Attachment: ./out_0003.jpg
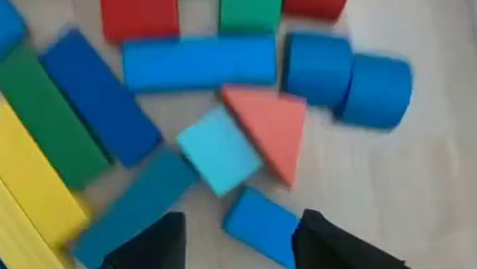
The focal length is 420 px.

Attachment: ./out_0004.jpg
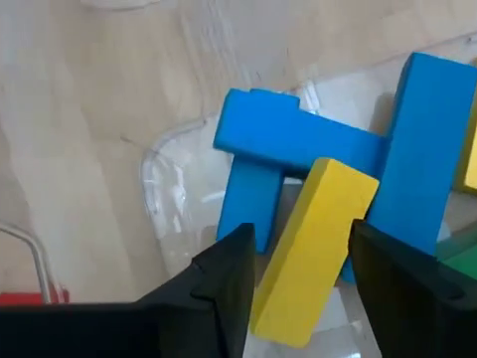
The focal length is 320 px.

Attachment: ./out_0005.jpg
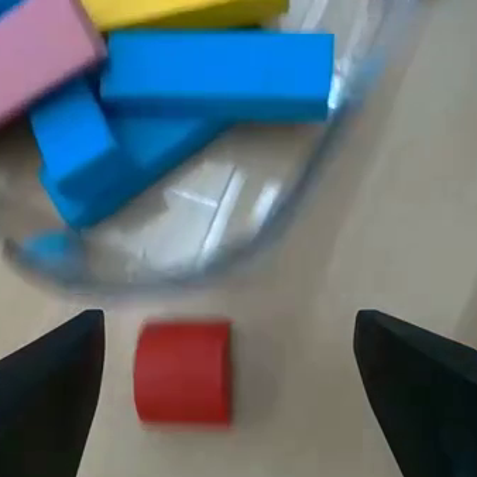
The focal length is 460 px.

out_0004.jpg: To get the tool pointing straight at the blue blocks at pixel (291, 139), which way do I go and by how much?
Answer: Move the gripper 0.2 centimetres left and 2.3 centimetres up.
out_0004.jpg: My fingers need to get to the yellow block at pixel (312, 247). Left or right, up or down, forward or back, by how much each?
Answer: Go 0.6 centimetres right, 1.6 centimetres down and 1.8 centimetres forward.
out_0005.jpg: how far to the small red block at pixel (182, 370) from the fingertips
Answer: About 3.8 centimetres from the small red block at pixel (182, 370).
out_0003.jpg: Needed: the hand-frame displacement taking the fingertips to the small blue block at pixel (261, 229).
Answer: 1.7 centimetres right, 5.3 centimetres down and 8.6 centimetres forward to reach the small blue block at pixel (261, 229).
